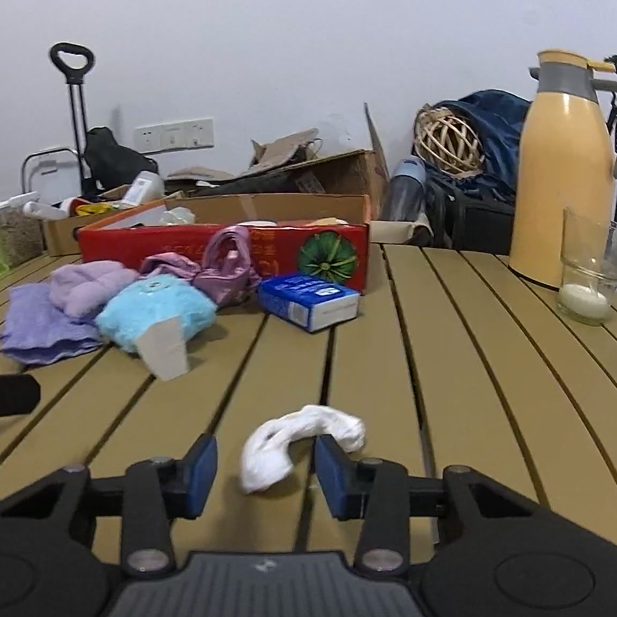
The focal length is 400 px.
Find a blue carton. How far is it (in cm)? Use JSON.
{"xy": [312, 304], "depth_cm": 29.6}
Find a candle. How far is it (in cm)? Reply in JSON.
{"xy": [582, 299], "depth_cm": 30.4}
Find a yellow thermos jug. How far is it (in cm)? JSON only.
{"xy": [567, 166], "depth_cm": 31.9}
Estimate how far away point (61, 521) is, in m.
0.065
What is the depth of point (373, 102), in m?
0.901
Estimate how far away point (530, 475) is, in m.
0.172
